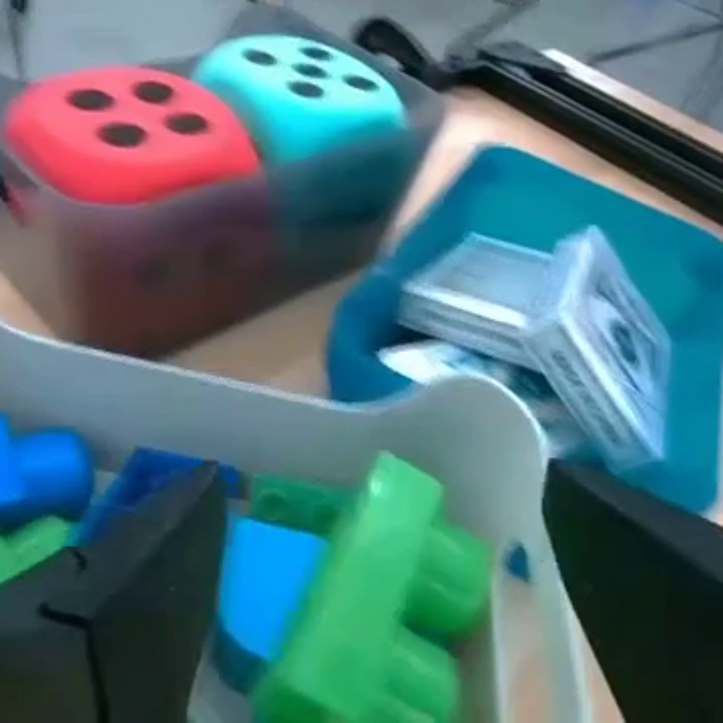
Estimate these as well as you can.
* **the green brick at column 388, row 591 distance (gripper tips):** 5 cm
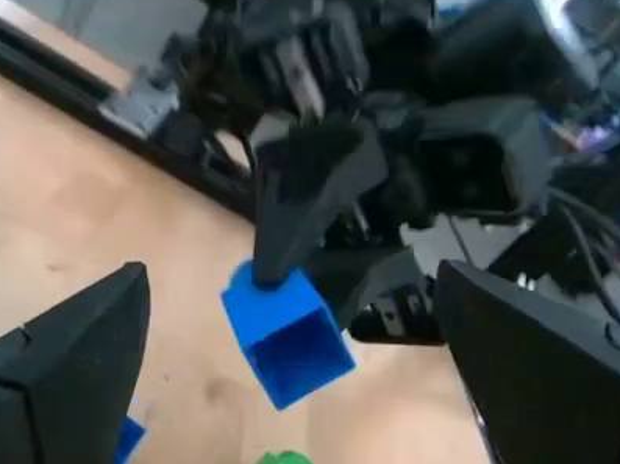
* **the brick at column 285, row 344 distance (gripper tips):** 8 cm
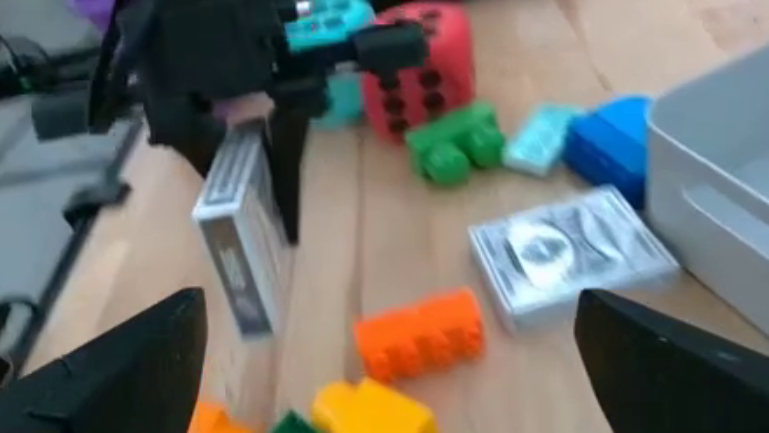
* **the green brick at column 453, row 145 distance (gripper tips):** 30 cm
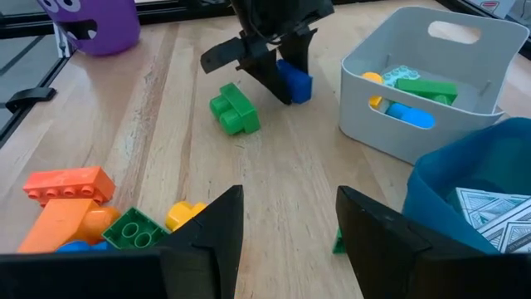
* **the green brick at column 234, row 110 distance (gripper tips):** 21 cm
